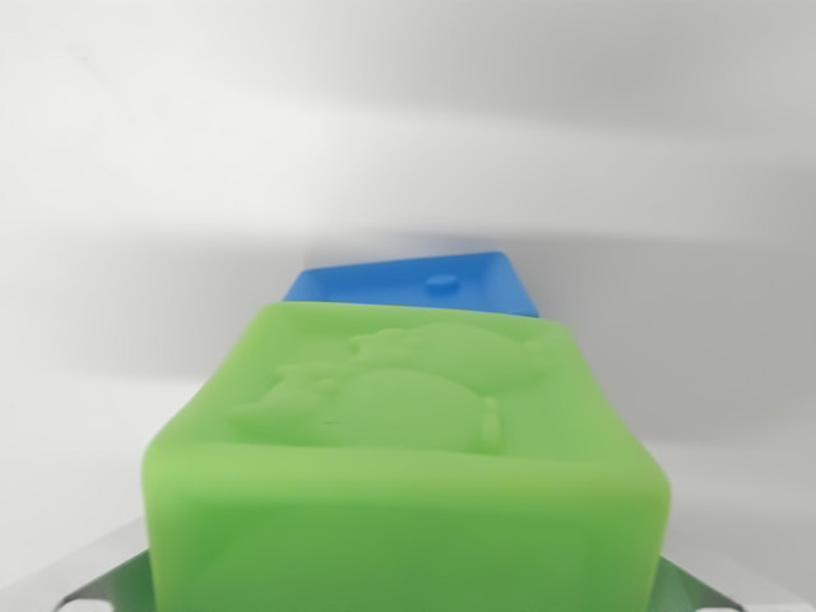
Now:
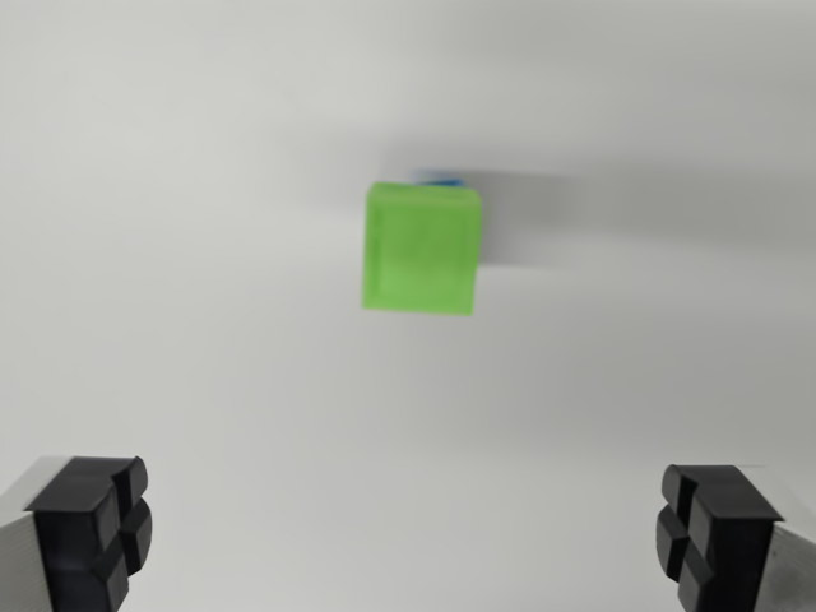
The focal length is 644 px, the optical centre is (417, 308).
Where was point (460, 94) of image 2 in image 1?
[516, 50]
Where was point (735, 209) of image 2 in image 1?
out of view
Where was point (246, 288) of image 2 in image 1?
[32, 490]
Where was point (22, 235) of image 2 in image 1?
out of view
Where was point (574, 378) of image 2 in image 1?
out of view
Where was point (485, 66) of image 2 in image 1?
out of view
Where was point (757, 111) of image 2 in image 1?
out of view
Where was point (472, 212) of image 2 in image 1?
[638, 490]
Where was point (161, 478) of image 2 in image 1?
out of view
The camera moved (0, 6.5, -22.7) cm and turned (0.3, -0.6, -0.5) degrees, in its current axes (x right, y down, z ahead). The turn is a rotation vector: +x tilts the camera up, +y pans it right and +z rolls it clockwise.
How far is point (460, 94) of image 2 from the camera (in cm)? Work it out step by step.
In image 1: (516, 50)
Lens distortion: small
Without the rotation = (516, 50) rotated by (-0.3, 0.6, 0.5) degrees = (525, 54)
Shift in x = 525 - 460 = 65 px
Pixels from centre = 525 - 417 = 108 px
Depth = (focal length · move right - pixels from centre · move ahead) / shift = (644 · 0 - 108 · (-22.7)) / 65 = (0 - (-2451.6)) / 65 = 2451.6 / 65 = 37.7 cm
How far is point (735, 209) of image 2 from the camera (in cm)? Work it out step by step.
In image 1: out of view, so can't triangulate
Depth ≈ 39.5 cm
